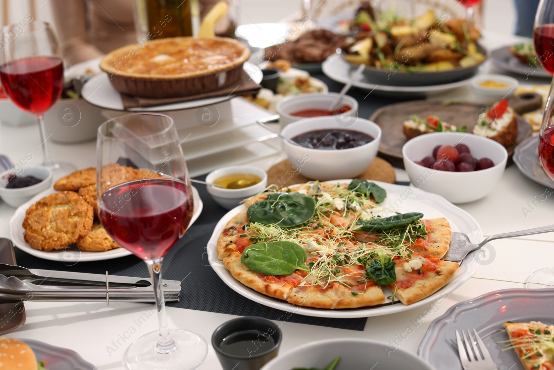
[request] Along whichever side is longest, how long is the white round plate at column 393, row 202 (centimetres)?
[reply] 31.0
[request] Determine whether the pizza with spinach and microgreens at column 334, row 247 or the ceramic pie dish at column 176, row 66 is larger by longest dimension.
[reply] pizza with spinach and microgreens
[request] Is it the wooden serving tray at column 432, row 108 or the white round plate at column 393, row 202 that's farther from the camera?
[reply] wooden serving tray
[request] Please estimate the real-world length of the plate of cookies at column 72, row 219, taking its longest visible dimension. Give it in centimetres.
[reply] 23.1
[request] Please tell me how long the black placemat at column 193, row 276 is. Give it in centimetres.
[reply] 42.6
